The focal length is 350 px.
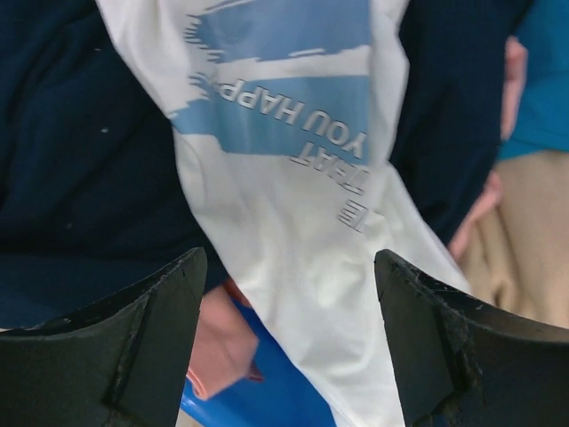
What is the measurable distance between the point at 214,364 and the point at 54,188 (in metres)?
0.130

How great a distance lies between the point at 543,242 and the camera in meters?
0.181

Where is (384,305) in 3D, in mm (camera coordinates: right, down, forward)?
(37, 36, 136)

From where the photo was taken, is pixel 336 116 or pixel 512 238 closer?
pixel 336 116

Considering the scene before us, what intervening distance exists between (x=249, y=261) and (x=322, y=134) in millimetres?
80

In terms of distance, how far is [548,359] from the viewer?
49 mm

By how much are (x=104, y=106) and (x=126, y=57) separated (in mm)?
25

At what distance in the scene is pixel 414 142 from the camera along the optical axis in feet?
0.582

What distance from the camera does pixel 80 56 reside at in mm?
159

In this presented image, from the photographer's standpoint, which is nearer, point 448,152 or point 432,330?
point 432,330

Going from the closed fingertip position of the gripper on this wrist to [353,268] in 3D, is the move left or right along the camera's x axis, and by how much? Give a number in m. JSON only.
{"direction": "right", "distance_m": 0.035}

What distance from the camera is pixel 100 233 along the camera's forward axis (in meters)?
0.181

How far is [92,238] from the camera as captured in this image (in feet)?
0.590

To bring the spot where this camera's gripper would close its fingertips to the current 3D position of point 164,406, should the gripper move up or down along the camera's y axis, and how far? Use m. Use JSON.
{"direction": "down", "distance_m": 0.038}

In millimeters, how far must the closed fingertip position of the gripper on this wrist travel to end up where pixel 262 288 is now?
58

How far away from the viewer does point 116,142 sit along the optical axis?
0.170 meters

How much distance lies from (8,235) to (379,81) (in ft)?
0.632

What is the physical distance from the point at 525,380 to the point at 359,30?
14.2 cm

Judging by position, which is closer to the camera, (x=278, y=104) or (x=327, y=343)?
(x=278, y=104)

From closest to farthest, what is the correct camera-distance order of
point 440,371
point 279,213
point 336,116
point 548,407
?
point 548,407
point 440,371
point 336,116
point 279,213

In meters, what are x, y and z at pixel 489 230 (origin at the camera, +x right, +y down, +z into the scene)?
(0.114, 0.010, 0.196)

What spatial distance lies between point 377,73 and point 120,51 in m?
0.118

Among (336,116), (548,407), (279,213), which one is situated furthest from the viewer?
(279,213)

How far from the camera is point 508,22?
169 mm

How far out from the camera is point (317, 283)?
0.655 ft

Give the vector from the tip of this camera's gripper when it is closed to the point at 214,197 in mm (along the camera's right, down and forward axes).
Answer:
(-39, -27, 29)

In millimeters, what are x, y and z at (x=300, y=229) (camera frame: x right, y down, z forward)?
(6, 8, 190)
